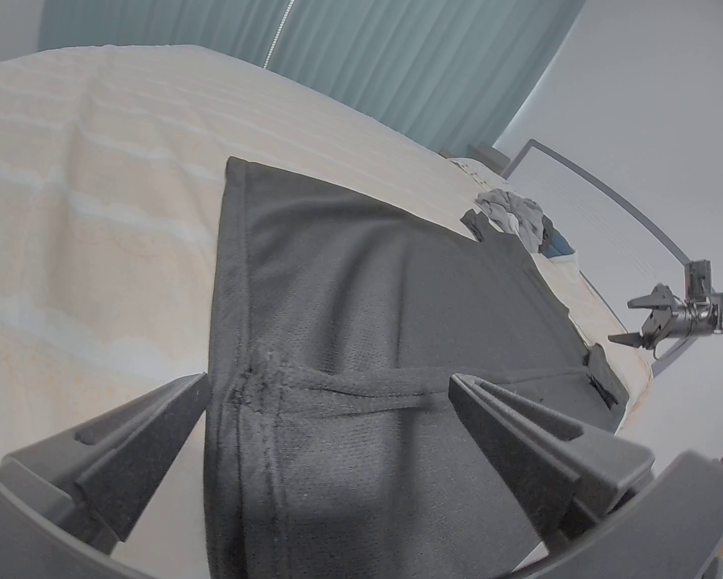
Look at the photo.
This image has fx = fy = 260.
**Question:** does the spot at pixel column 327, row 126 exceed 100 cm in distance from the camera
**Answer:** No.

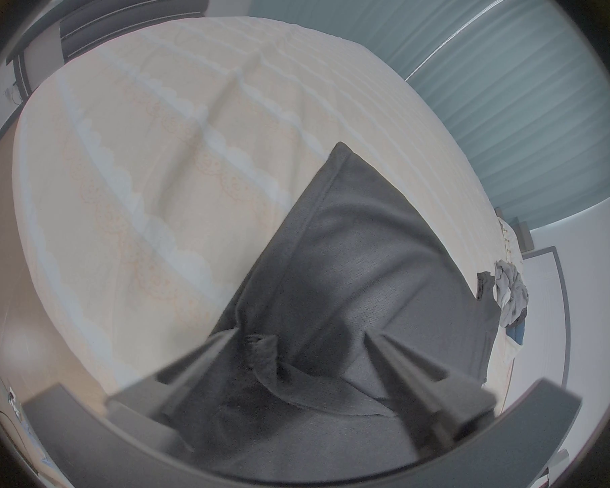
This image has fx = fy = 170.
**Question:** does the spot at pixel column 390, row 255 exceed 20 cm in distance from the camera
**Answer:** No.

